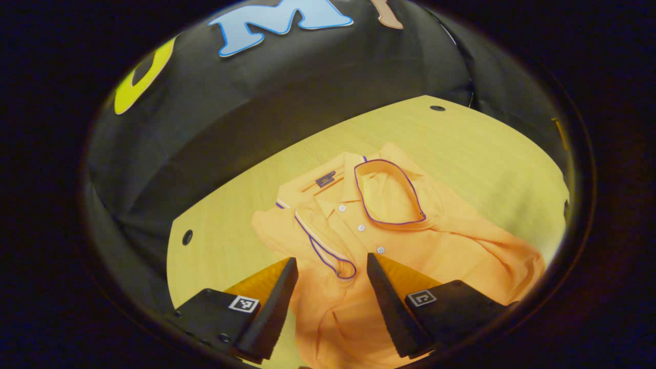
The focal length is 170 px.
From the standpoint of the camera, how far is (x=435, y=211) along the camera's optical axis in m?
0.170

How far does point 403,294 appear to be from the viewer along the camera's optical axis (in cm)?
6.8

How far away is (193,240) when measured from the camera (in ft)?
0.955

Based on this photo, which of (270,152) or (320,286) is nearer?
(320,286)

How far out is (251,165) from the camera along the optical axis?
43.9 centimetres

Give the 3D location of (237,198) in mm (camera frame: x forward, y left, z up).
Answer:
(350, 220, -29)

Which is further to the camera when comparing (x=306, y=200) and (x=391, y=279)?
(x=306, y=200)

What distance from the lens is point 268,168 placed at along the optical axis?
1.310 feet

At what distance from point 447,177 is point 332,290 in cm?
24.5

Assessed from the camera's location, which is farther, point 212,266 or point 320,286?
point 212,266

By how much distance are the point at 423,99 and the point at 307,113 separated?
0.406 metres

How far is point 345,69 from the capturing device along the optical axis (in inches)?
13.31

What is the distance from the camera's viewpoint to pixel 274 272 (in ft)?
0.349

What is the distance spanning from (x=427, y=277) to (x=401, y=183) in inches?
6.18

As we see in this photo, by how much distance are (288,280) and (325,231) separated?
10.4cm

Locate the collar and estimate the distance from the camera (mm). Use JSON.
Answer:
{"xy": [350, 178], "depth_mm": 257}

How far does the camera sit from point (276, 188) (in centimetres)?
33.0

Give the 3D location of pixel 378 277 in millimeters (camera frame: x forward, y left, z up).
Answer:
(101, -37, -75)
